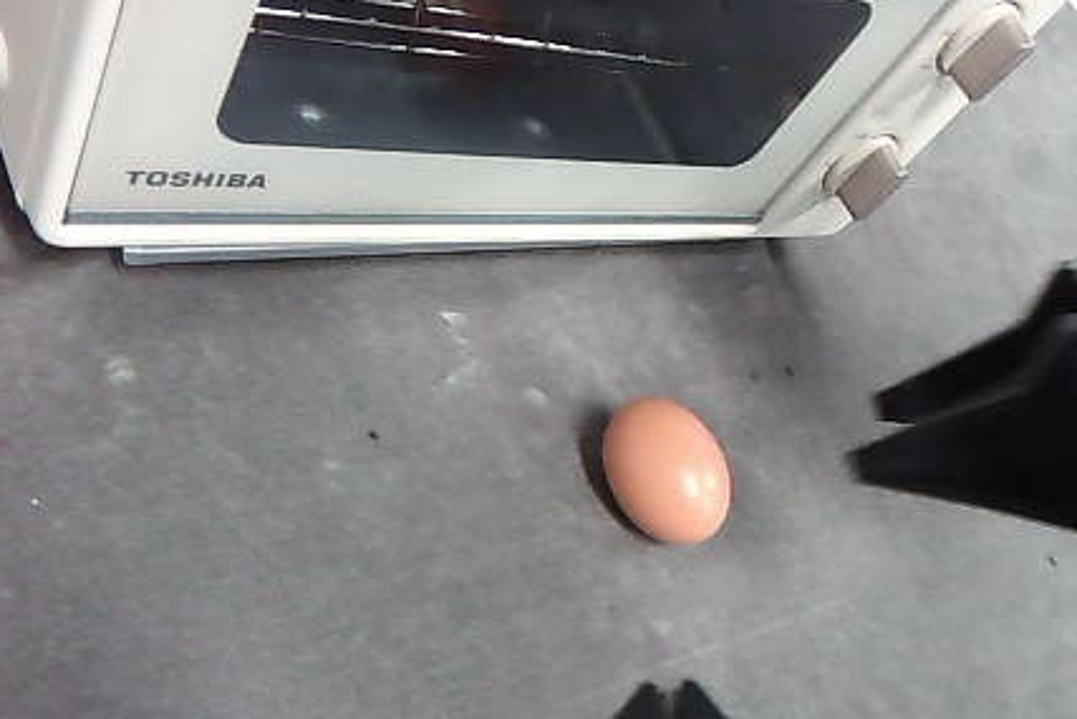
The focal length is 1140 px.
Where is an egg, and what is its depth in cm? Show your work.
Position in the image: (669, 473)
Endpoints: (667, 399), (667, 543)
Size in pixels = 543 - 399 = 144 px
Actual size: about 5.5 cm
Distance from the camera = focal length * actual size / size in pixels = 1140 * 5.5 / 144 = 43.5 cm
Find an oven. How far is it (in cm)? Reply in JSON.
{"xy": [147, 34], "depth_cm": 28.5}
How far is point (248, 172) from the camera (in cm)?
34.7
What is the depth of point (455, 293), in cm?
45.1
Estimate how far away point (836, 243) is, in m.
0.624
